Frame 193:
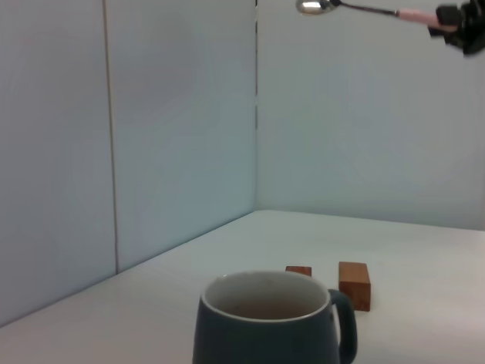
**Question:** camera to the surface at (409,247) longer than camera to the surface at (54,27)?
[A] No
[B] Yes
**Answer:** [B]

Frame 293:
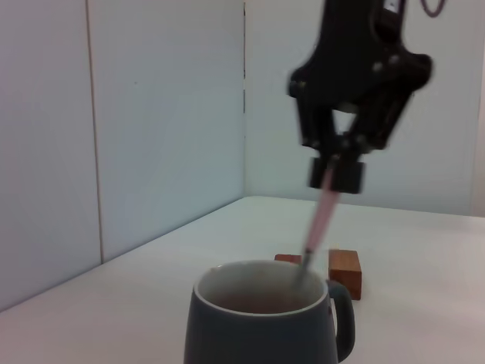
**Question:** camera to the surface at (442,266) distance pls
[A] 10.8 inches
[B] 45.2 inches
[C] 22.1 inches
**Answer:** [C]

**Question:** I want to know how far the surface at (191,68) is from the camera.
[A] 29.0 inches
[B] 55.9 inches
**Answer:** [A]

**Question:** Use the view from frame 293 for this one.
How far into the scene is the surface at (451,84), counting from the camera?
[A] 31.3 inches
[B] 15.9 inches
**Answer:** [A]

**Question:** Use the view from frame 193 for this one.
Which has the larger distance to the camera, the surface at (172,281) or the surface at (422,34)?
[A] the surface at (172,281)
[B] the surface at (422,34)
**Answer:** [B]

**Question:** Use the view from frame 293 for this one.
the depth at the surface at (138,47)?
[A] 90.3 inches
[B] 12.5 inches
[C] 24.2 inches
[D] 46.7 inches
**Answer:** [C]

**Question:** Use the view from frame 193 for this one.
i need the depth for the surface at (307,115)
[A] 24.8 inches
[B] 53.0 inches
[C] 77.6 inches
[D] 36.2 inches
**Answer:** [D]

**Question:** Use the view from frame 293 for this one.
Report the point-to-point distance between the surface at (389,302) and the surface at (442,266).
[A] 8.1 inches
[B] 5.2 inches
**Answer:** [B]

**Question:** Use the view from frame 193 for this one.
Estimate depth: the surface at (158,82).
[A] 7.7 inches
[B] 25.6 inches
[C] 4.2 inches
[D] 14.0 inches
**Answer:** [B]

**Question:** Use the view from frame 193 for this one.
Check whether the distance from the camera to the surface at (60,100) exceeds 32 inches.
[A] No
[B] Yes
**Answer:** [A]

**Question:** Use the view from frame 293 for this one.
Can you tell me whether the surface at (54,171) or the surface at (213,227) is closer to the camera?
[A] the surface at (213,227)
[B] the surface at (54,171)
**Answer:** [B]

